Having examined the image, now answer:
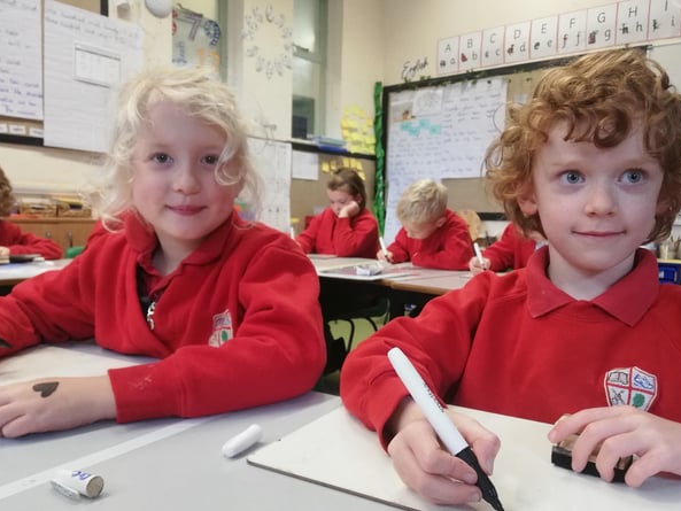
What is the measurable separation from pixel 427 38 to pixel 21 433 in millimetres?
4832

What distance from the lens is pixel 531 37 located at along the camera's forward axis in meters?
4.23

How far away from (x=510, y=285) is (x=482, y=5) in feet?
14.1

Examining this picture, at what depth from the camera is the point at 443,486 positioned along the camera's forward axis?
1.47 feet

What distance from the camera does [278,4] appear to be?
4165mm

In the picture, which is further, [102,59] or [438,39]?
[438,39]

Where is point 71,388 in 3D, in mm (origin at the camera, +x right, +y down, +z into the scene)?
(-301, 150, 624)

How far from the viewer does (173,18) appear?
145 inches

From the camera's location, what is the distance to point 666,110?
73 centimetres

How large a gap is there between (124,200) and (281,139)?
333 cm

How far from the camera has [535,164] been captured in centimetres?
81

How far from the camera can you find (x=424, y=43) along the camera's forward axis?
191 inches

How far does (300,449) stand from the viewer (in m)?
0.55

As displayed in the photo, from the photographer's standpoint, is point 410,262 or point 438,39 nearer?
point 410,262

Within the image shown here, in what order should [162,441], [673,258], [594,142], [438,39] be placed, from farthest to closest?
1. [438,39]
2. [673,258]
3. [594,142]
4. [162,441]

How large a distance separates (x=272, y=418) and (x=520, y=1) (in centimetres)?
449

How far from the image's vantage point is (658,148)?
72 centimetres

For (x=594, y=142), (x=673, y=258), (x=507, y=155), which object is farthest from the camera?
(x=673, y=258)

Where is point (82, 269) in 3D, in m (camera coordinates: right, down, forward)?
(-0.48, 0.03, 1.04)

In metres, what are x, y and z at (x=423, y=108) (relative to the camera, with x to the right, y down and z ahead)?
(0.72, -1.28, 4.80)

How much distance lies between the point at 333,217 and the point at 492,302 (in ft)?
9.81

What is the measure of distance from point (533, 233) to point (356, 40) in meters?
4.32
